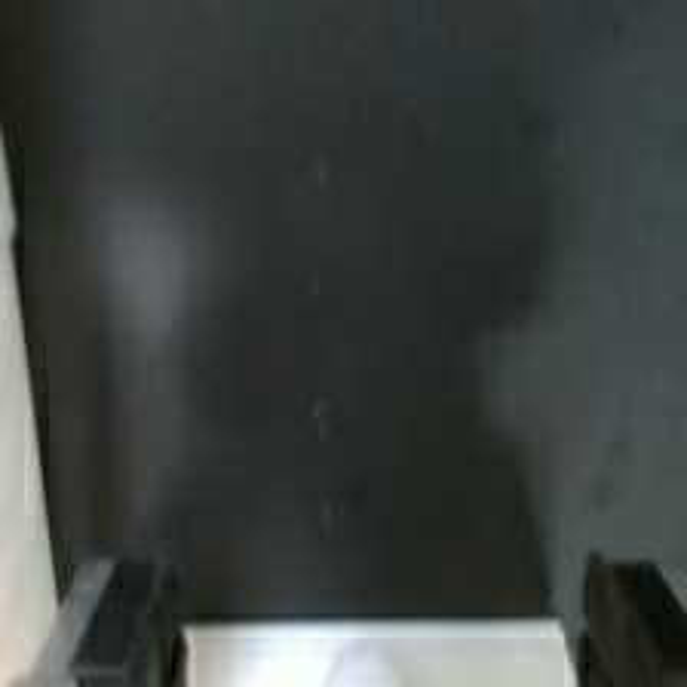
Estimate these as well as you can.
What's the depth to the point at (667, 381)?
10.9 centimeters
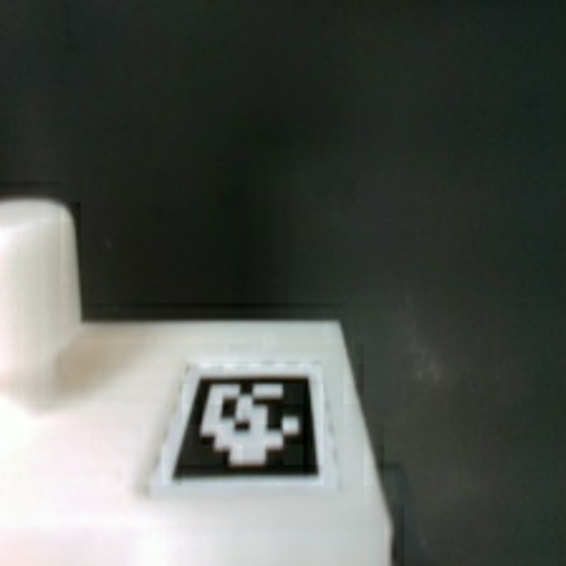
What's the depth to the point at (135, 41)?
11.4 centimeters
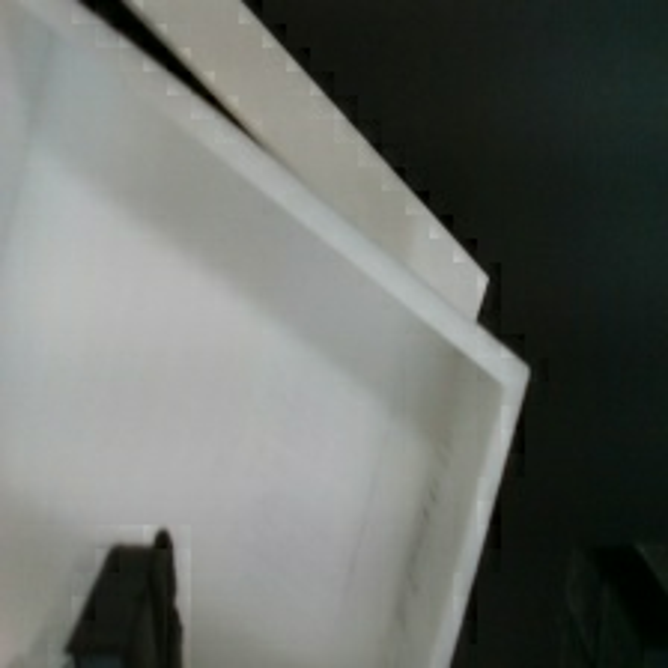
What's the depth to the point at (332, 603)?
13.0 centimeters
